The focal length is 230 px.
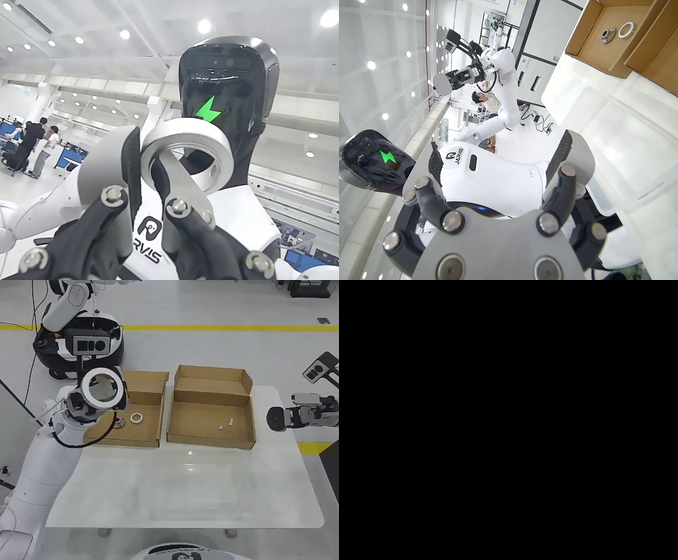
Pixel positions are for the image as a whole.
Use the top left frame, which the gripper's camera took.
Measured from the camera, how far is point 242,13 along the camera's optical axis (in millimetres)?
4165

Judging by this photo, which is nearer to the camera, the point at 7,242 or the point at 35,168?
the point at 7,242

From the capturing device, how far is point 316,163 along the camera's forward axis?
6.186 meters

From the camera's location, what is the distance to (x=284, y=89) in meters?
5.372

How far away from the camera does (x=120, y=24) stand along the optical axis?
5.403m

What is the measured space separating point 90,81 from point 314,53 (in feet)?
20.744

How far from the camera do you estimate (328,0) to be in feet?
11.540

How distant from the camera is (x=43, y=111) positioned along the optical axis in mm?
7156

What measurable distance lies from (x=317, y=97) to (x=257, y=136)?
18.971ft

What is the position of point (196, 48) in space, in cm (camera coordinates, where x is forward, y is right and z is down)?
(37.5, 4.4, -14.8)

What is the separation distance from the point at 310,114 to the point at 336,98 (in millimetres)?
642

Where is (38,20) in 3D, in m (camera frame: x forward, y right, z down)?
(6.040, -3.714, -3.421)

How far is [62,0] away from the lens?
5230mm

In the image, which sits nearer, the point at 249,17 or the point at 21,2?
the point at 249,17

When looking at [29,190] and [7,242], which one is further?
[29,190]

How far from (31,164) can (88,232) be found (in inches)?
244.36

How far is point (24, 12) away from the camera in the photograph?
585.0cm
